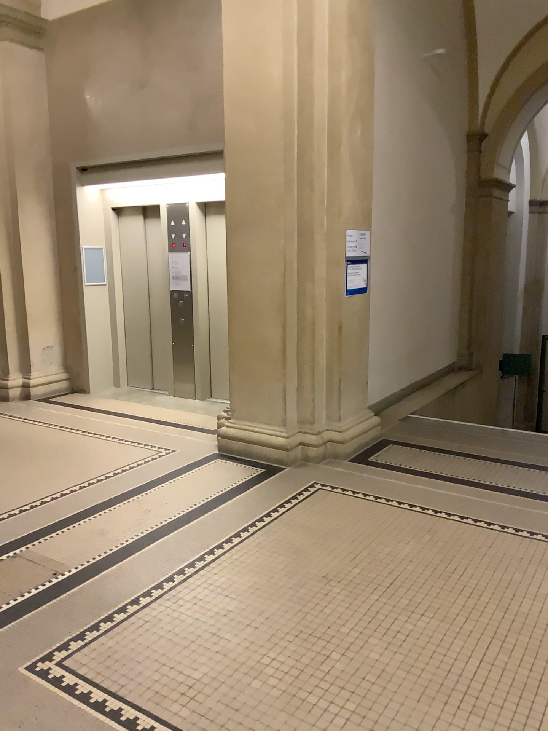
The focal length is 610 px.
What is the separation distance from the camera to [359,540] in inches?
136

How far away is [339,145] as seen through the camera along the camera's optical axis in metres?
4.67

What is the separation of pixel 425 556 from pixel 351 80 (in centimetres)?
351

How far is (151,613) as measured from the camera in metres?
2.76

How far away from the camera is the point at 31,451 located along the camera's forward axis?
16.3ft

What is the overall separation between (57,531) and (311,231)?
2.78m

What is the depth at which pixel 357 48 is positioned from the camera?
4680mm

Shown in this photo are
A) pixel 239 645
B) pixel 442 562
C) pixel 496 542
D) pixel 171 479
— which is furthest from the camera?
pixel 171 479

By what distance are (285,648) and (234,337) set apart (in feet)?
9.23

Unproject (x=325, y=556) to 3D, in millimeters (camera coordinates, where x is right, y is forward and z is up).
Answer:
(283, 3268, -1074)

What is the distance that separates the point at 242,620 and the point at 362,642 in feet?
1.77

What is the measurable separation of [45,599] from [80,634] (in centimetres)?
36

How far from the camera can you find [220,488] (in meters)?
4.27

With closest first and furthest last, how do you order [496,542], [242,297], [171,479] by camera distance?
1. [496,542]
2. [171,479]
3. [242,297]

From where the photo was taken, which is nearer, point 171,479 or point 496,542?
point 496,542

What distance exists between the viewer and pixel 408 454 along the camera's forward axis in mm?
4895

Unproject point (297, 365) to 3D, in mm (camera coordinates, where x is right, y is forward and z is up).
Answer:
(190, 4805, -64)

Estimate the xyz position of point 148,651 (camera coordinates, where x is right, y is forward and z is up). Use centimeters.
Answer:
(-51, 250, -121)

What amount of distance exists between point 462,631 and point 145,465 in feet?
9.17

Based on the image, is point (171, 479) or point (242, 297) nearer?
point (171, 479)

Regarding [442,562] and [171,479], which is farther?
[171,479]

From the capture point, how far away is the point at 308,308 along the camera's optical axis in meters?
4.79

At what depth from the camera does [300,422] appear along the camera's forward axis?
487 cm
